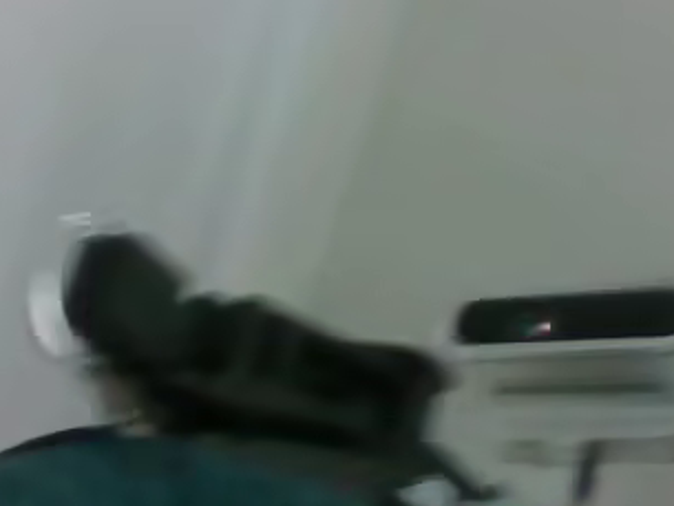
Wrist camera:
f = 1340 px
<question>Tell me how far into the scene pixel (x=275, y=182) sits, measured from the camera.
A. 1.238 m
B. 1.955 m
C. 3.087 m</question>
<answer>A. 1.238 m</answer>
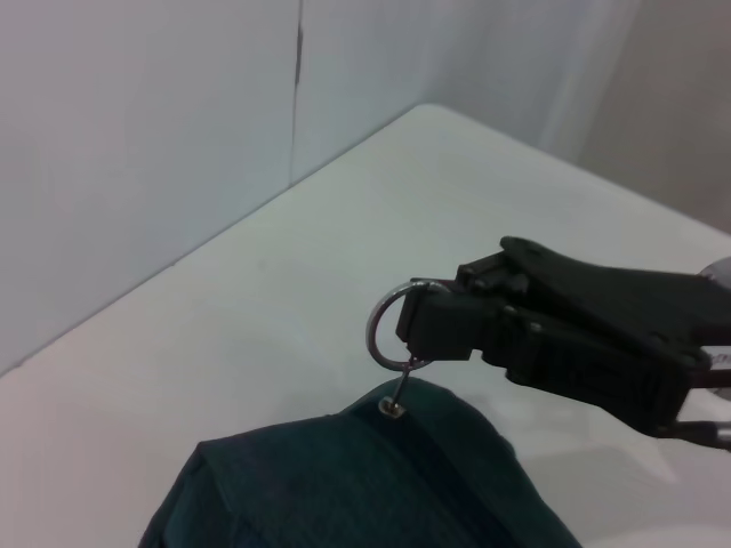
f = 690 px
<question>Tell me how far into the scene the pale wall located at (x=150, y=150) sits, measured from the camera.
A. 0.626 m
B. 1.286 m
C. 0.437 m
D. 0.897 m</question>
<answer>C. 0.437 m</answer>
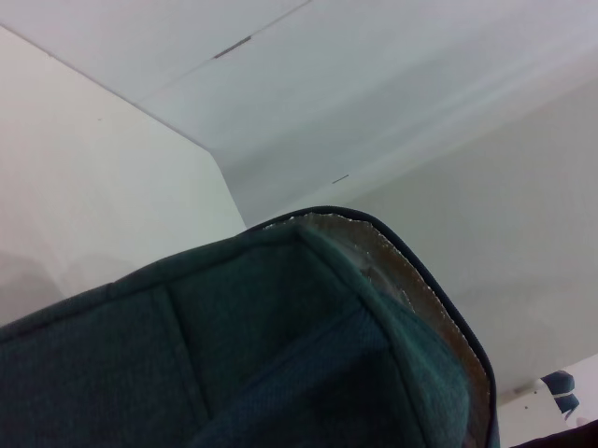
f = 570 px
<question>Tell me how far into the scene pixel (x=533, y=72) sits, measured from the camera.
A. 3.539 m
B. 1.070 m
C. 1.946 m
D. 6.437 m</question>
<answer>B. 1.070 m</answer>
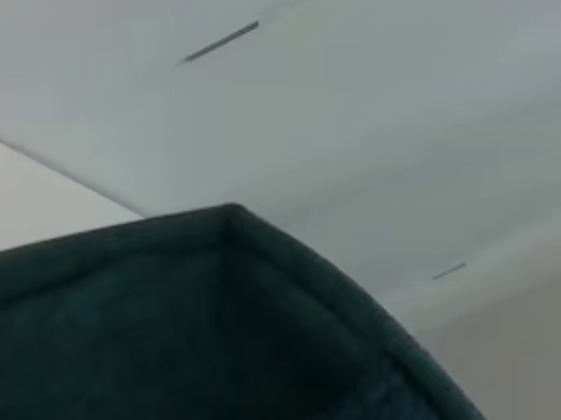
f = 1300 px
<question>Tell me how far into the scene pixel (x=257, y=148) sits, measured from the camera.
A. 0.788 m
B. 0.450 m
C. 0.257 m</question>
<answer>A. 0.788 m</answer>
